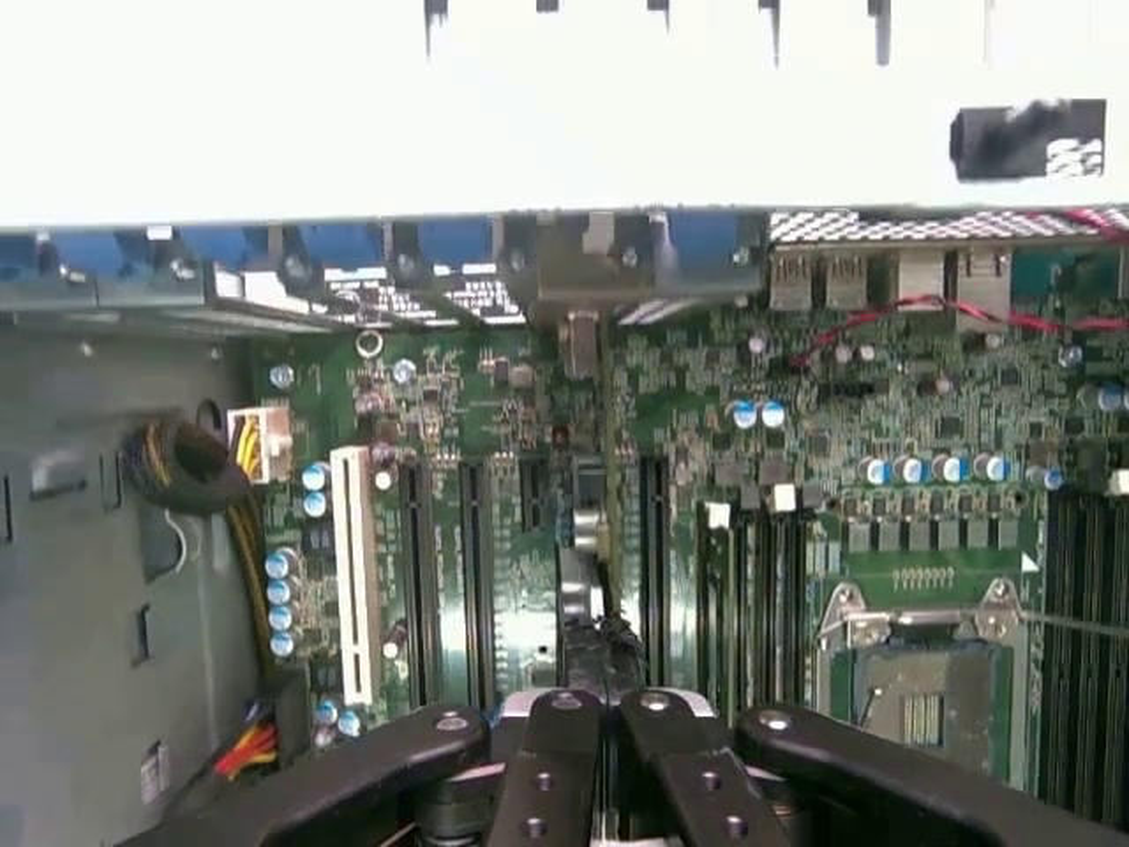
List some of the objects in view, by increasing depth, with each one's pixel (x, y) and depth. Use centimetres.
black cable bundle: [173, 463]; 17.9 cm
red wire: [829, 336]; 20.5 cm
white expansion slot: [350, 466]; 22.6 cm
blue silver capacitor: [773, 415]; 23.0 cm
blue silver capacitor: [743, 412]; 23.1 cm
blue silver capacitor: [316, 477]; 23.2 cm
blue silver capacitor: [988, 466]; 23.2 cm
blue silver capacitor: [314, 503]; 23.3 cm
blue silver capacitor: [281, 562]; 23.4 cm
blue silver capacitor: [1050, 479]; 23.4 cm
black memory slot: [653, 472]; 23.4 cm
blue silver capacitor: [279, 592]; 23.4 cm
black memory slot: [473, 475]; 23.5 cm
blue silver capacitor: [281, 616]; 23.5 cm
blue silver capacitor: [283, 644]; 23.6 cm
black memory slot: [418, 560]; 23.6 cm
black memory slot: [792, 556]; 23.8 cm
blue silver capacitor: [327, 713]; 24.2 cm
blue silver capacitor: [348, 722]; 24.2 cm
green circuit board: [822, 533]; 24.3 cm

